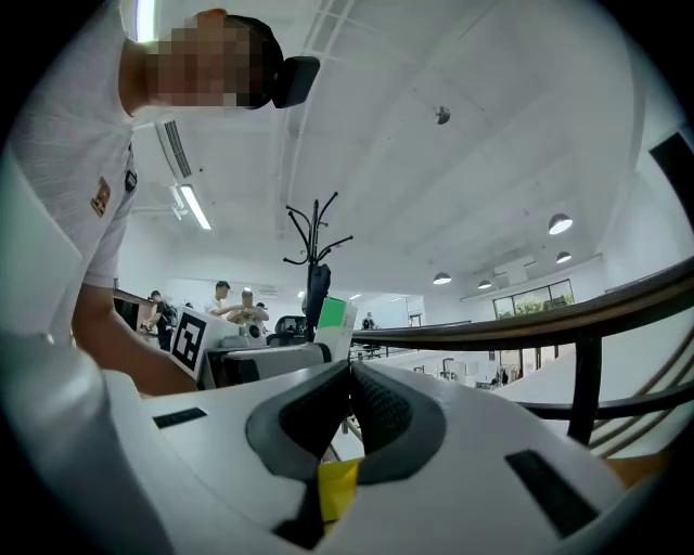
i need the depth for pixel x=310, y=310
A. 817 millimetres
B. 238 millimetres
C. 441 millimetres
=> A
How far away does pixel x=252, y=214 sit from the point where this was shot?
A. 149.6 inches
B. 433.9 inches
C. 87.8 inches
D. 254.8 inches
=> A
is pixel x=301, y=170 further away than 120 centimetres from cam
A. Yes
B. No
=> A
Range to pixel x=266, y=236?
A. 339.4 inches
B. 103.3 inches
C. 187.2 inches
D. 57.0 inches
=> C
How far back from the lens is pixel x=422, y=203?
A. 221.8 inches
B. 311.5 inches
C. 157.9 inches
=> C
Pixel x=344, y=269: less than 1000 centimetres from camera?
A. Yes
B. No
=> A
